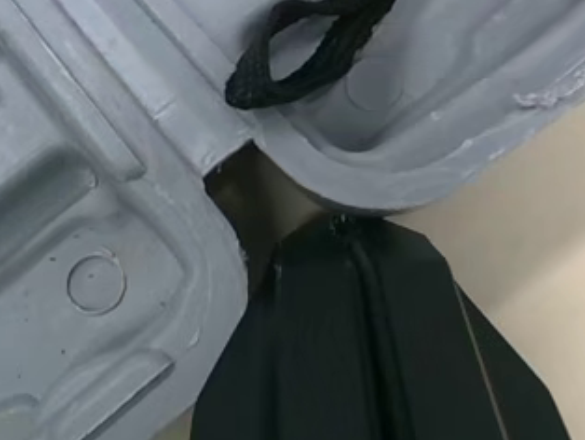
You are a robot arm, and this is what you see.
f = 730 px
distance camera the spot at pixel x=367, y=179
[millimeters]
85 mm, roughly.
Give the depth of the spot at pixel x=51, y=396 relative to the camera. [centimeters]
8.7 cm or so.
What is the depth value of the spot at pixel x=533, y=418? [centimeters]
Somewhere near 6.5 cm.
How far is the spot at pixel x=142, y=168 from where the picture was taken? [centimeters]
I'd say 8.7 cm.
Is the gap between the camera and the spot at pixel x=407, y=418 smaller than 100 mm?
Yes
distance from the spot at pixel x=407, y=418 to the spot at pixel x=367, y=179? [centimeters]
They're about 3.1 cm apart.
